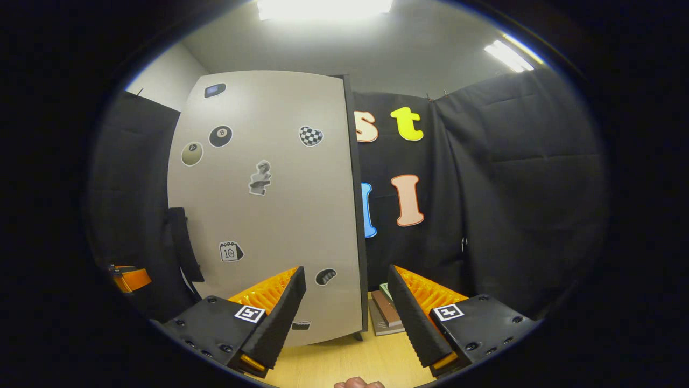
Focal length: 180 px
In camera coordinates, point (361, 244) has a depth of 36 cm.
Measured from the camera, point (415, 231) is 89 cm away.
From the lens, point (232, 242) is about 26 cm away.
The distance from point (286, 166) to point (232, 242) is 19 cm.
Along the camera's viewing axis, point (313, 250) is 32 cm out.
